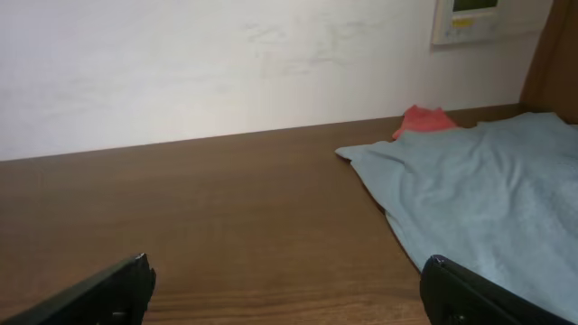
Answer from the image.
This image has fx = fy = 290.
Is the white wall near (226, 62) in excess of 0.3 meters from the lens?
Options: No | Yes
Yes

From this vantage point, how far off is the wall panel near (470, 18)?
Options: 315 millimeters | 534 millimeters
534 millimeters

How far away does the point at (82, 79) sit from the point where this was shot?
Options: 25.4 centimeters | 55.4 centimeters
55.4 centimeters

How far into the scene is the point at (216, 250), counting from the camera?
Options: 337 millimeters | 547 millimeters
337 millimeters

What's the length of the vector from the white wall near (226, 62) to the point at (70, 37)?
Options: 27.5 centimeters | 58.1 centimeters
27.5 centimeters

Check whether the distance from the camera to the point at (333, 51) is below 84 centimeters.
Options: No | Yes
Yes

